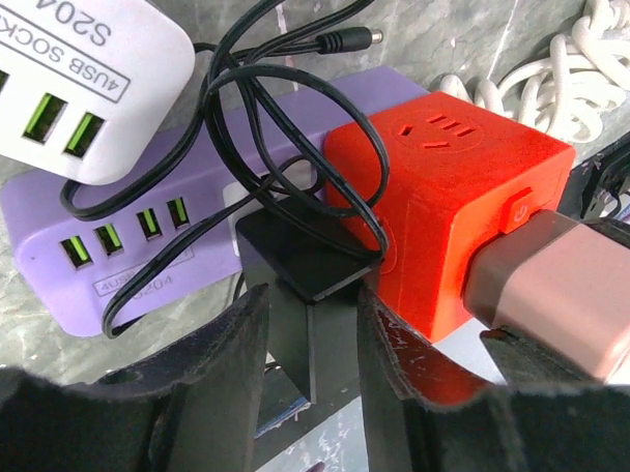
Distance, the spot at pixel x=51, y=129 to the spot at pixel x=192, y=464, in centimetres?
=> about 8.7 centimetres
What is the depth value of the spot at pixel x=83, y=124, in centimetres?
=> about 11.5 centimetres
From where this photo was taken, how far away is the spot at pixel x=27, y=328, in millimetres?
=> about 174 millimetres
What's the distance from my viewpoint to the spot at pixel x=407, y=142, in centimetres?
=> about 14.7 centimetres
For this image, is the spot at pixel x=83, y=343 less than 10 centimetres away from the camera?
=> no
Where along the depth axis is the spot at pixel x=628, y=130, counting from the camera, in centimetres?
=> about 38.4 centimetres
